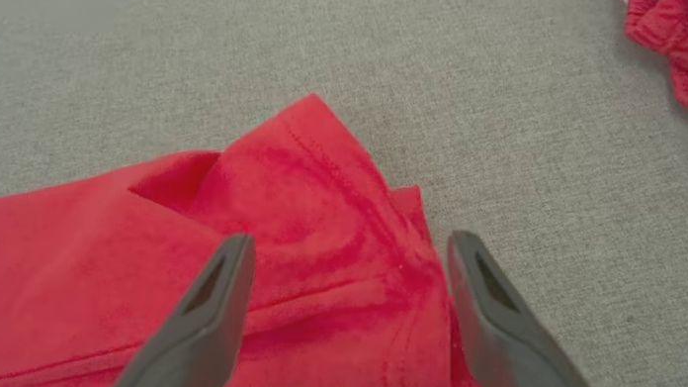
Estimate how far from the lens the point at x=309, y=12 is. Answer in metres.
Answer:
0.267 metres
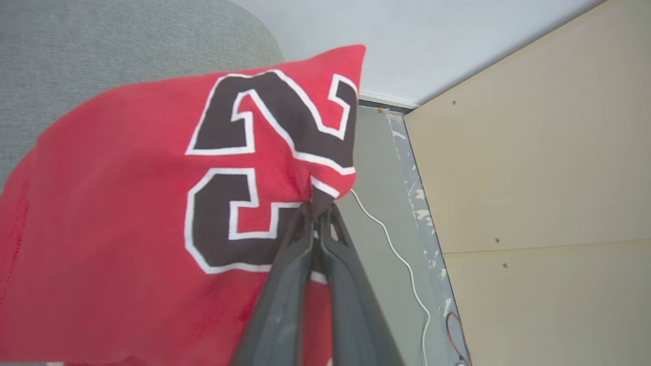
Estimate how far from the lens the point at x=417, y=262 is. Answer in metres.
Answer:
0.785 metres
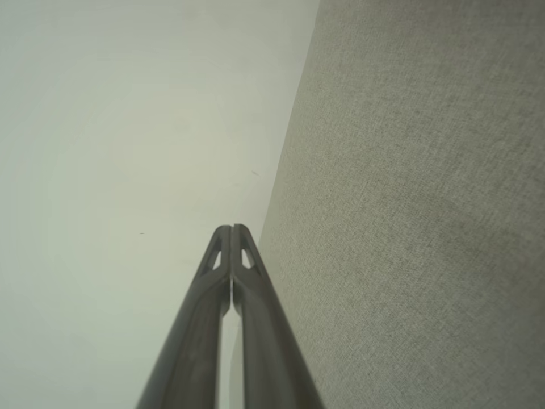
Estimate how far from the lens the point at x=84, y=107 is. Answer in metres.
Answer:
0.464 metres
